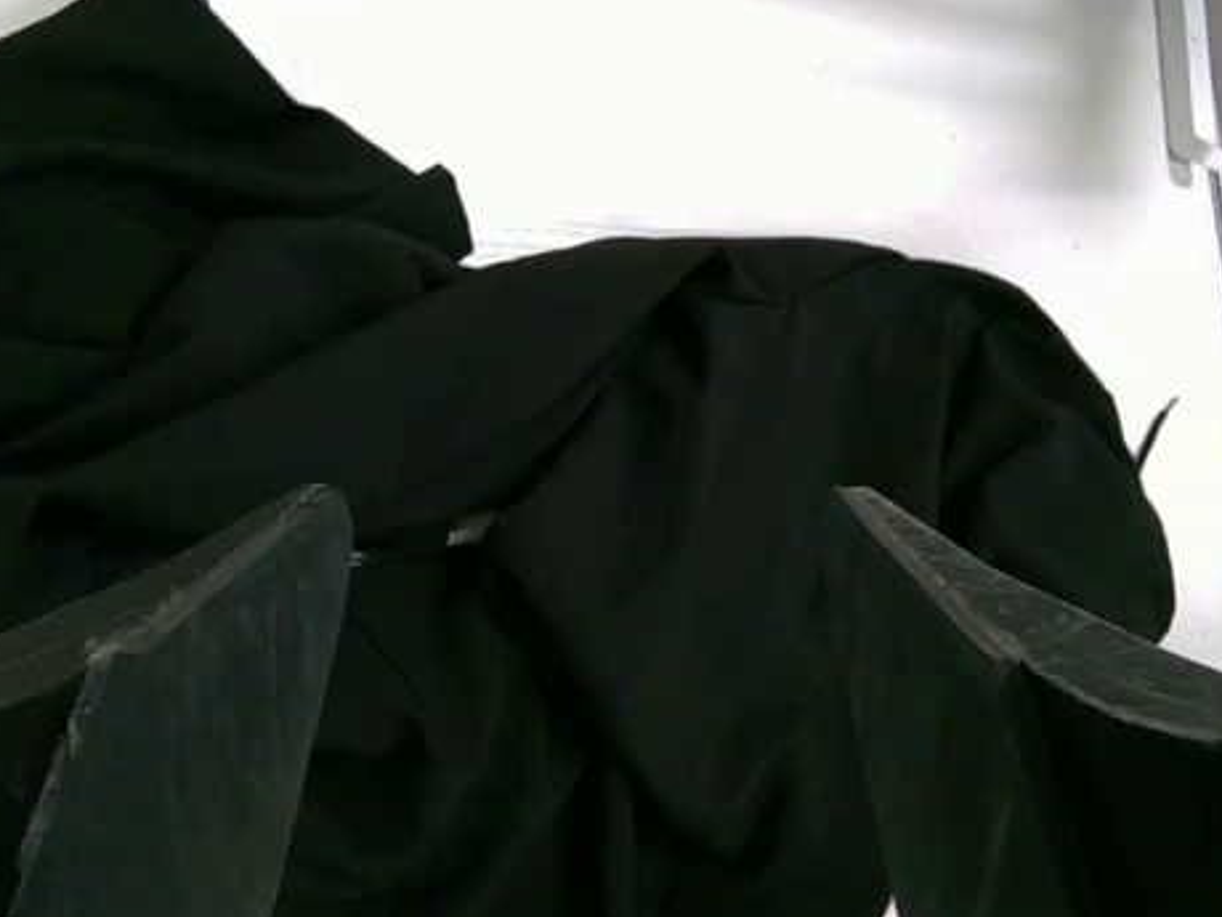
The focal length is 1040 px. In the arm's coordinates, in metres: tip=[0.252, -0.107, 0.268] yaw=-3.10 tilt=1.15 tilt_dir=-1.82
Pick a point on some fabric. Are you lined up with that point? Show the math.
Fabric: at (112, 299)
Where the gripper would land if it went straight down: (223, 550)
Gap right in the picture ≈ -0.044 m
Gap up in the picture ≈ 0.080 m
Picture right, in the arm's axes = (cos(yaw), sin(yaw)) = (cos(-3.10), sin(-3.10)) = (-0.999, -0.042)
Picture up, in the arm's axes = (-sin(yaw), cos(yaw)) = (0.042, -0.999)
Move = gap right × picture right + gap up × picture up = -0.044 × (-0.999, -0.042) + 0.080 × (0.042, -0.999) = (0.047, -0.078) m
Target = tip + move = (0.252, -0.107) + (0.047, -0.078) = (0.299, -0.185) m
Distance to move = √(0.047² + (-0.078)²) = 0.091 m
Lined up (within 0.02 m)? 0.091 ≥ 0.02, so no
